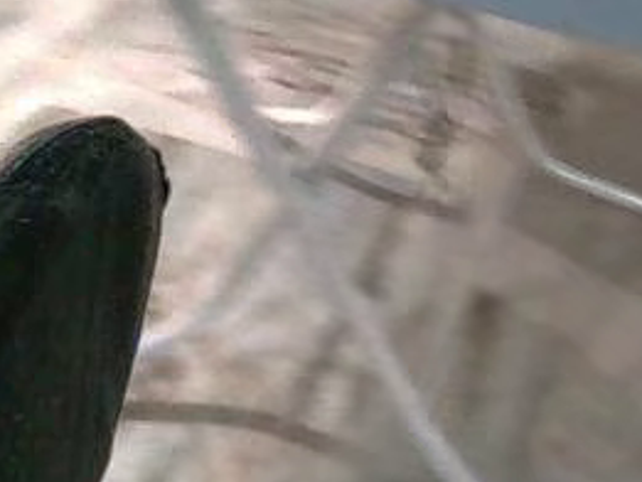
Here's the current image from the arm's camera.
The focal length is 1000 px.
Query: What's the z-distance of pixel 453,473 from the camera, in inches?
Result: Approx. 35.5 inches.
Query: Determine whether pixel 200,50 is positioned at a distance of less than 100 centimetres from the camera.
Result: Yep.
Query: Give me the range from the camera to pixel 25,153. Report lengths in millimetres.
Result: Approx. 95 millimetres.
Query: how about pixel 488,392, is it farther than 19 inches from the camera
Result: Yep.
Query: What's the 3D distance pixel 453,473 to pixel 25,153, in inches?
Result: Approx. 33.3 inches.
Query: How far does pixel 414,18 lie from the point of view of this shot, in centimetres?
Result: Approx. 66.6 centimetres.
